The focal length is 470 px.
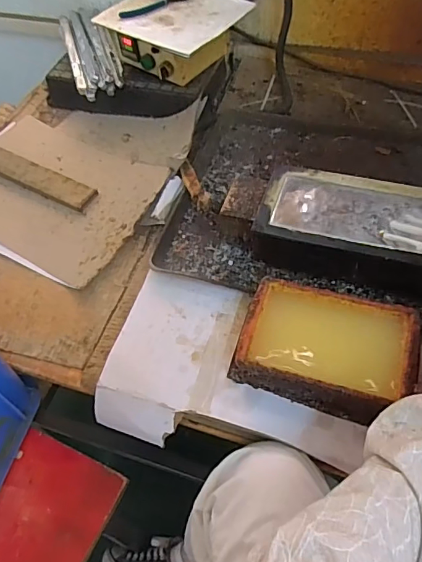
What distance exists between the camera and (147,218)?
2.624 feet

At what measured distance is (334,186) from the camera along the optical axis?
26.79 inches

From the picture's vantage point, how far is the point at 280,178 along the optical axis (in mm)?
700

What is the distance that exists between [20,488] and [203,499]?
0.267 m

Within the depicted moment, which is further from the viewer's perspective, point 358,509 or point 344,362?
point 344,362

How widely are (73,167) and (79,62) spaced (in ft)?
0.755

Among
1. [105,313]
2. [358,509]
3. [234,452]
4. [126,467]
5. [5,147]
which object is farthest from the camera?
[126,467]

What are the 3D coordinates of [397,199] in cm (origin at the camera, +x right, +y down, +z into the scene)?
(26.0, -11.3, 65.4)

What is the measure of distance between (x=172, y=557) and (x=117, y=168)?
2.239 ft

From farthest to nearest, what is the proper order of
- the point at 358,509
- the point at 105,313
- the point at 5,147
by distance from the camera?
the point at 5,147
the point at 105,313
the point at 358,509

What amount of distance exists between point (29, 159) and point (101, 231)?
0.764ft

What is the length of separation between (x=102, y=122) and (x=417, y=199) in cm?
65.2

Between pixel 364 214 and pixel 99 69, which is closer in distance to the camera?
pixel 364 214

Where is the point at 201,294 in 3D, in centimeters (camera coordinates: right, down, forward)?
(-1.3, 2.0, 69.1)

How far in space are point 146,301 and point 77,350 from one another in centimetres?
12.3

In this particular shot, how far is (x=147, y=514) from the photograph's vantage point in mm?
1285

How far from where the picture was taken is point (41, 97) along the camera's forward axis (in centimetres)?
105.2

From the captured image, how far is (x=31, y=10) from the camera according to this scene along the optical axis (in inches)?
50.38

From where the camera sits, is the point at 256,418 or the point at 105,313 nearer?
the point at 256,418

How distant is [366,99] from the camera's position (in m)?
0.934

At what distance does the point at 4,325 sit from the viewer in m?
0.727

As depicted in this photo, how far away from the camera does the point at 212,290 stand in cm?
69.2

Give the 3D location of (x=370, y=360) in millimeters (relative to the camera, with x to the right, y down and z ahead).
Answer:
(188, 94, 553)
